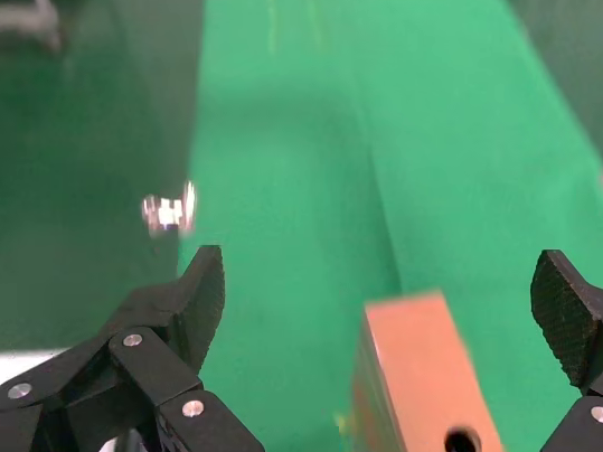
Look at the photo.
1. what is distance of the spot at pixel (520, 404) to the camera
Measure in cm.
About 45.7 centimetres from the camera.
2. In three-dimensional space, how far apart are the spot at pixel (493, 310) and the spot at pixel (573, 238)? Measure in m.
About 0.159 metres, straight-line.
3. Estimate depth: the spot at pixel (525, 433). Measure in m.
Somewhere near 0.441 metres.
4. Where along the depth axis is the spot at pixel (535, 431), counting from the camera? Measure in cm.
I'd estimate 44.2 centimetres.
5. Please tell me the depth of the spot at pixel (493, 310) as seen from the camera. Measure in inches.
Roughly 20.5 inches.
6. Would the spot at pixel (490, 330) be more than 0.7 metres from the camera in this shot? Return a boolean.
False
